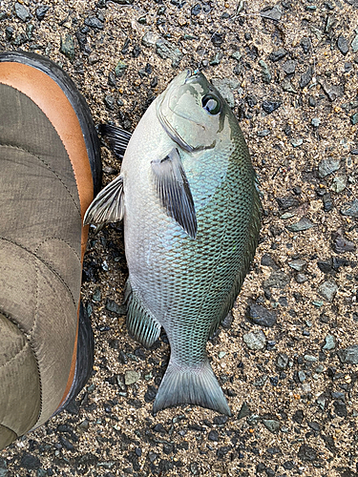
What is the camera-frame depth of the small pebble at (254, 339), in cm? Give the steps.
Edges: (243, 340), (266, 340)
Actual span parallel to the image plane ≈ 2.2 cm
Span in pixels = 266 - 243 = 23 px
Focal length ≈ 420 px
Depth = focal length * actual span / span in pixels = 420 * 2.2 / 23 = 40.2 cm
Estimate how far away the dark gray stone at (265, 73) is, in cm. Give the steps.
Edges: (262, 59), (268, 83)
Actual span parallel to the image plane ≈ 2.2 cm
Span in pixels = sqrt((268 - 262)^2 + (83 - 59)^2) = 25 px
Depth = focal length * actual span / span in pixels = 420 * 2.2 / 25 = 37.0 cm
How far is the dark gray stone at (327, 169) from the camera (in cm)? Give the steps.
Edges: (317, 171), (340, 160)
Actual span parallel to the image plane ≈ 2.3 cm
Span in pixels = sqrt((340 - 317)^2 + (171 - 160)^2) = 25 px
Depth = focal length * actual span / span in pixels = 420 * 2.3 / 25 = 38.6 cm
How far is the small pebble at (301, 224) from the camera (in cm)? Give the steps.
Edges: (290, 231), (309, 219)
Actual span parallel to the image plane ≈ 2.1 cm
Span in pixels = sqrt((309 - 290)^2 + (231 - 219)^2) = 22 px
Depth = focal length * actual span / span in pixels = 420 * 2.1 / 22 = 40.1 cm
